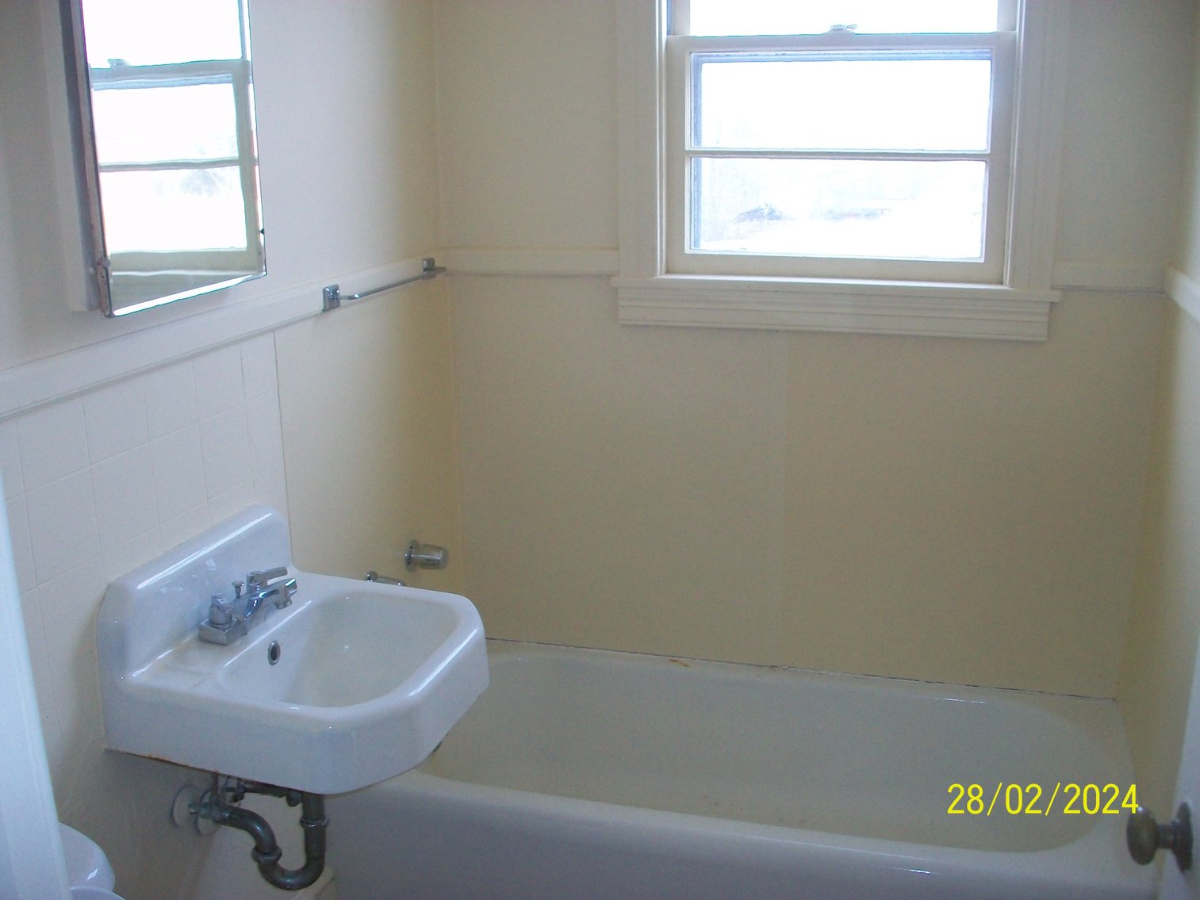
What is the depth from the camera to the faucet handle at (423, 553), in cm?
258.7
